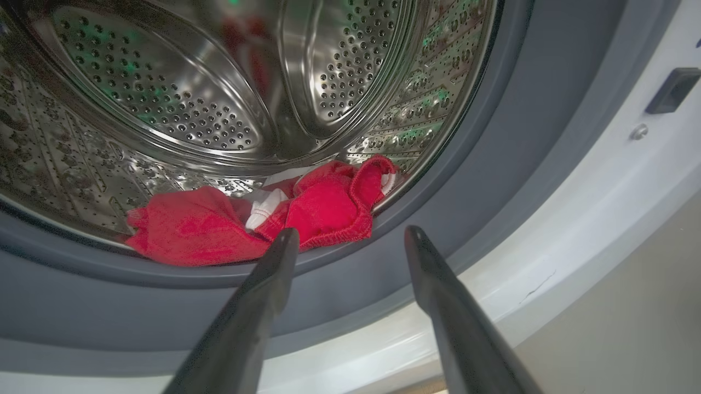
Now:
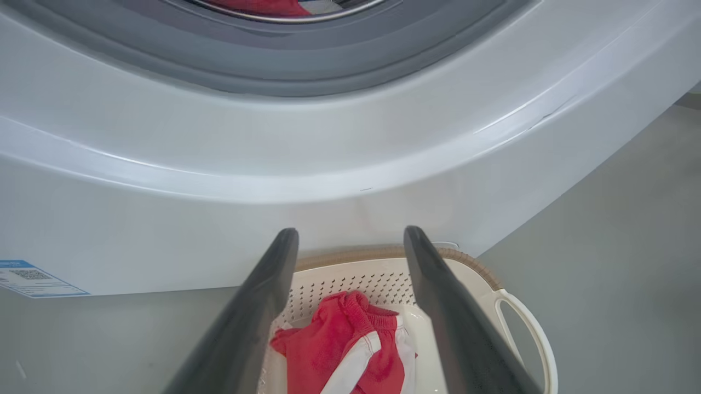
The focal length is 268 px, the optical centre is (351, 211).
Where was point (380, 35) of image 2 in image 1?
[391, 295]
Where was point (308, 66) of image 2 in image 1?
[336, 326]
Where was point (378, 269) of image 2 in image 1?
out of view
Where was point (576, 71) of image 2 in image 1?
[564, 260]
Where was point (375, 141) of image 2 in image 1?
[400, 335]
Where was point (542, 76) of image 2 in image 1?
[535, 266]
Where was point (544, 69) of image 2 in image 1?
[535, 262]
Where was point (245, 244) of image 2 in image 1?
out of view
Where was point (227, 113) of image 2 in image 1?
[273, 363]
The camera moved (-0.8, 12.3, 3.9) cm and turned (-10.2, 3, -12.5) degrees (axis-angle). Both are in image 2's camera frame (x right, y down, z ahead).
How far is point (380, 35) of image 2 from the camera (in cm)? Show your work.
Match in image 1: (391, 295)
Lens distortion: small
Without the rotation = (391, 295) rotated by (10.2, -3, 12.5) degrees = (362, 250)
Parallax in y = 250 - 35 = 215 px
Pixels from centre = 250 - 211 = 39 px
Depth = (focal length * move down - pixels from centre * move ahead) / parallax = (268 * 12.3 - 39 * 3.9) / 215 = (3296.4 - 152.1) / 215 = 3144.3 / 215 = 14.6 cm
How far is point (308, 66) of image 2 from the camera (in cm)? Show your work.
Match in image 1: (336, 326)
Lens distortion: small
Without the rotation = (336, 326) rotated by (10.2, -3, 12.5) degrees = (305, 267)
Parallax in y = 267 - 66 = 201 px
Pixels from centre = 267 - 211 = 56 px
Depth = (focal length * move down - pixels from centre * move ahead) / parallax = (268 * 12.3 - 56 * 3.9) / 201 = (3296.4 - 218.4) / 201 = 3078 / 201 = 15.3 cm
